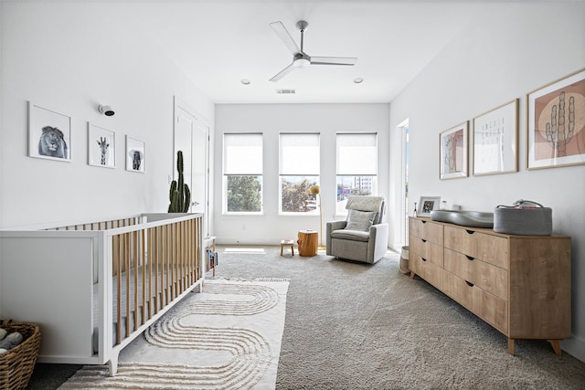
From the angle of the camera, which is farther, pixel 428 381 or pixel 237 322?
pixel 237 322

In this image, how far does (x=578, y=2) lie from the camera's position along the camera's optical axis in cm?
173

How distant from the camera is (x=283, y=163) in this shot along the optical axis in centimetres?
546

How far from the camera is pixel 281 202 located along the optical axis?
18.0 ft

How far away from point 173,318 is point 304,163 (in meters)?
3.76

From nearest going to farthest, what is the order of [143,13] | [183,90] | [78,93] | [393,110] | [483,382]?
[483,382]
[78,93]
[143,13]
[183,90]
[393,110]

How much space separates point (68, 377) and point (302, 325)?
140 centimetres

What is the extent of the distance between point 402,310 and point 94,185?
2.76 metres

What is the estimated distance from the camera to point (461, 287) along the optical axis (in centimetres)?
225

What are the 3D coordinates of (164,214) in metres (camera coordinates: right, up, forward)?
(-1.28, -0.19, 2.87)

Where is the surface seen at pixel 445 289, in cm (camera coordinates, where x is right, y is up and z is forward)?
(133, -83, 249)

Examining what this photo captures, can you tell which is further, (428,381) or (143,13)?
(143,13)

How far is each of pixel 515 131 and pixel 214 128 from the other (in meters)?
4.61

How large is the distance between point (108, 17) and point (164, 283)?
232cm

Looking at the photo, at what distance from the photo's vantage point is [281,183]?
548 cm

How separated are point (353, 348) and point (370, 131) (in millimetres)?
4279

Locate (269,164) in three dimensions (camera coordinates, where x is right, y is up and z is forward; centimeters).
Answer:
(-44, 57, 542)

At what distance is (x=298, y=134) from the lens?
5449 millimetres

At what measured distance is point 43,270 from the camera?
1.46 metres

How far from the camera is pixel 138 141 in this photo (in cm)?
297

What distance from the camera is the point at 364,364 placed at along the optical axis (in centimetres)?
164

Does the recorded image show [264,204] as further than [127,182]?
Yes

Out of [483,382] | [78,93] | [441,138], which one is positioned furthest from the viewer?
[441,138]
